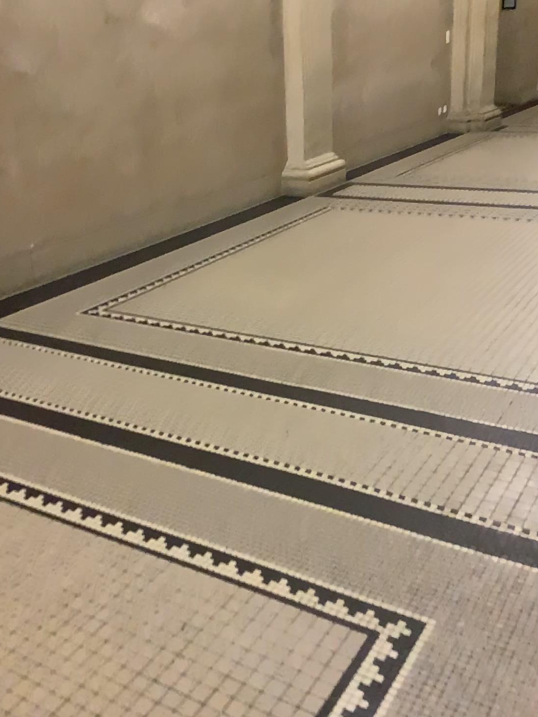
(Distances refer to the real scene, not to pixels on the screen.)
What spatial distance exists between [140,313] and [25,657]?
7.85 feet

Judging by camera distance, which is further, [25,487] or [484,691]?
[25,487]

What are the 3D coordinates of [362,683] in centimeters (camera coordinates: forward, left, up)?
(169, -20, -69)

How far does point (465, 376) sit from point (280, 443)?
0.88m

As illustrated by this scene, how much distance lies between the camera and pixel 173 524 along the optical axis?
2281 millimetres

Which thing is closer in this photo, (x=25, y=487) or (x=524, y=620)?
(x=524, y=620)

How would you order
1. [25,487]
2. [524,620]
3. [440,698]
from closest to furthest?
1. [440,698]
2. [524,620]
3. [25,487]

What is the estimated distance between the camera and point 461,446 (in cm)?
262

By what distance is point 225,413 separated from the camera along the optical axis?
2919mm

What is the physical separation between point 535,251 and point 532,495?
275cm

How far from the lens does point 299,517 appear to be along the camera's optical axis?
2.29 m

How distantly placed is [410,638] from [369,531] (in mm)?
421

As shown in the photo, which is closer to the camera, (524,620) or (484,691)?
(484,691)

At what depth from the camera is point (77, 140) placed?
4.71 metres

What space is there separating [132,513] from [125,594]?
0.38 m

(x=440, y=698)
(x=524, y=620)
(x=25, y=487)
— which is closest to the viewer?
(x=440, y=698)

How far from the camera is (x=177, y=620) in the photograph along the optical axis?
1.90 metres

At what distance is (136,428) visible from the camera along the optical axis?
9.31 ft

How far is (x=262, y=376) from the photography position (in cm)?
322

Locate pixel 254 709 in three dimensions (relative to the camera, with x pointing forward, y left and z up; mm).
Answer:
(1646, 29, -725)

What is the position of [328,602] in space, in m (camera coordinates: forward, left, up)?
(1.93, -0.15, -0.59)

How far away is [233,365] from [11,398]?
91 cm

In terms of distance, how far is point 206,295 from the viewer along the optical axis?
423cm
